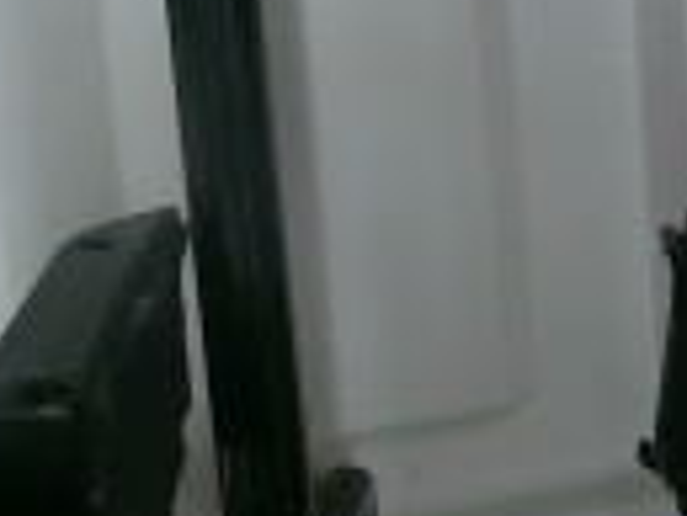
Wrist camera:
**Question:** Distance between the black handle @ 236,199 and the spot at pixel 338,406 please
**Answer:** 66 millimeters

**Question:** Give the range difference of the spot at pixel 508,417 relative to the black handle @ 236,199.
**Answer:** 67 millimeters

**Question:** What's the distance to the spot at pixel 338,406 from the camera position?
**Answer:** 162 millimeters

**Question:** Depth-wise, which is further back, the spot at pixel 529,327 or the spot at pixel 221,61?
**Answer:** the spot at pixel 529,327

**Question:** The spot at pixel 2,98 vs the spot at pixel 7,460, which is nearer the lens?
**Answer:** the spot at pixel 7,460

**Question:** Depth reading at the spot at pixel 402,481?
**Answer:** 164 millimeters

